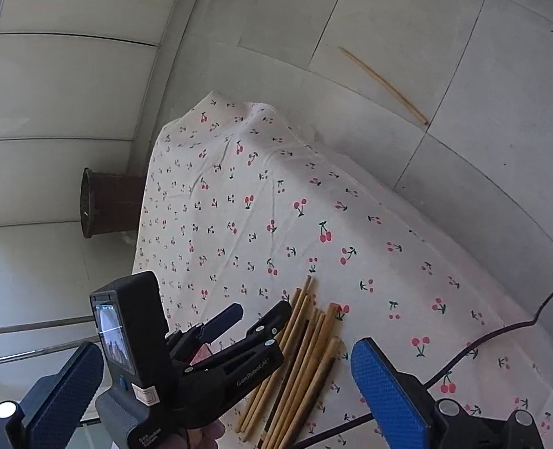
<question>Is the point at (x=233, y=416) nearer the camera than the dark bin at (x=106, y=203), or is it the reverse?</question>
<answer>The point at (x=233, y=416) is in front.</answer>
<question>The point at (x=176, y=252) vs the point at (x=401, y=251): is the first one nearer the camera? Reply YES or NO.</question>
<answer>NO</answer>
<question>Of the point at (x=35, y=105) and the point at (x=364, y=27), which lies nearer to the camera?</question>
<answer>The closer one is the point at (x=364, y=27).</answer>
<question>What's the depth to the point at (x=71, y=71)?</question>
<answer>Maybe 79.8 cm.</answer>
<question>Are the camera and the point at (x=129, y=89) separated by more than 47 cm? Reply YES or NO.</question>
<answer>YES</answer>
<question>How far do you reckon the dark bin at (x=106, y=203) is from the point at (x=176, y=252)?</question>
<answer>Approximately 65.2 cm.</answer>
